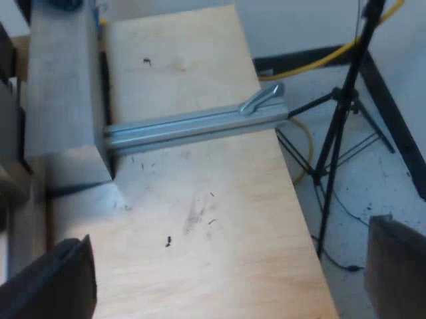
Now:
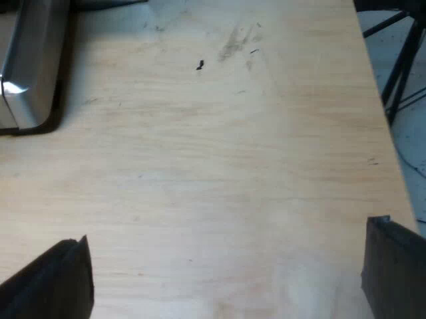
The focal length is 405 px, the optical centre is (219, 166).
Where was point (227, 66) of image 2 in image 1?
[191, 240]
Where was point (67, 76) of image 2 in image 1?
hidden
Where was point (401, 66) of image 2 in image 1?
[332, 142]
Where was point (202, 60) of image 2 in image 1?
[169, 236]
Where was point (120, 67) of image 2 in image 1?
[98, 253]
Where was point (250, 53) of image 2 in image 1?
[209, 224]
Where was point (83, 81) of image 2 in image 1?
hidden
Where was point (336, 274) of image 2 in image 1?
out of view
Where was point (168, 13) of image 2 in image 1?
[134, 190]
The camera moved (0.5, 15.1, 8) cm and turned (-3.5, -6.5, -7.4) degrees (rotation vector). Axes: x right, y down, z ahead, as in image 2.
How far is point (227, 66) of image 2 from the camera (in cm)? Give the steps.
In image 1: (191, 240)
Lens distortion: small
Corrected for the turn = (191, 240) rotated by (3.5, 6.5, 7.4) degrees = (229, 213)
Parallax in y = 213 - 66 = 147 px
Pixels from centre = 213 - 166 = 47 px
Depth = (focal length · move down - pixels from centre · move ahead) / parallax = (405 · 15.1 - 47 · 8) / 147 = (6115.5 - 376) / 147 = 5739.5 / 147 = 39.0 cm
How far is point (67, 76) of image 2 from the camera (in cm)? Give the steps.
In image 1: hidden, so can't triangulate
Estimated depth ≈ 39.7 cm
